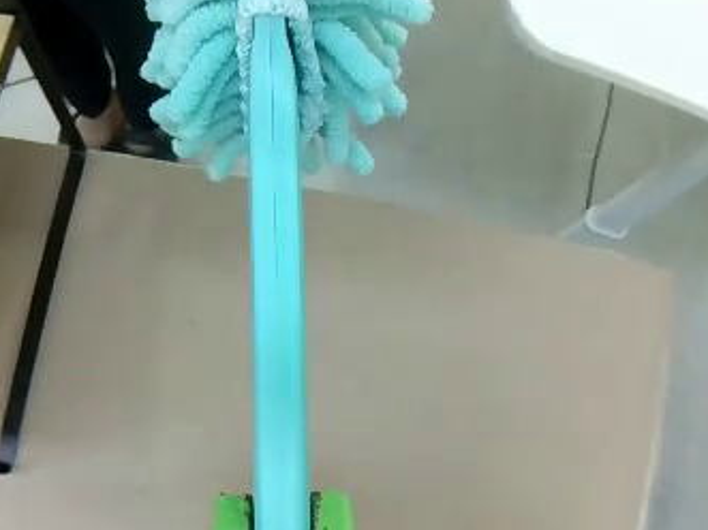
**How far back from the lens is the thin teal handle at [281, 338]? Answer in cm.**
About 13.5 cm

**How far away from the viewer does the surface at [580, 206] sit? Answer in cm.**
About 151.6 cm

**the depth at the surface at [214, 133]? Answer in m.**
About 0.165 m

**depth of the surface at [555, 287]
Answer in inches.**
About 19.2 in

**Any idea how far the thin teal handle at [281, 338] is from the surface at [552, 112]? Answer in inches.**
About 60.2 in

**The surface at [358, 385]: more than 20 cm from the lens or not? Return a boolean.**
True

